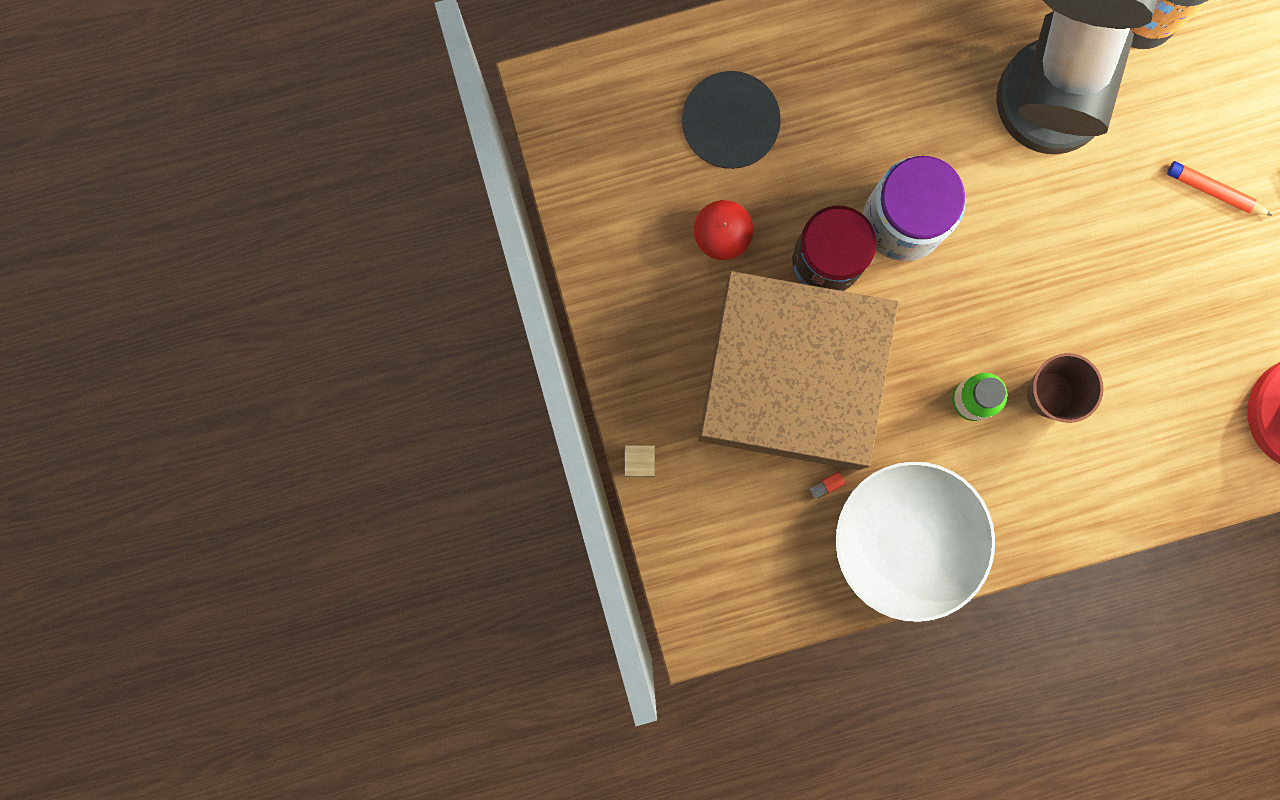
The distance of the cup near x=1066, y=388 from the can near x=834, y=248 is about thirty centimetres.
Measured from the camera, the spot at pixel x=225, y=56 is two hundred forty-nine centimetres away.
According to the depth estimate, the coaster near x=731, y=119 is one hundred eighty-five centimetres from the camera.
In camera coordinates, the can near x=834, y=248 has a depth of one hundred seventy-three centimetres.
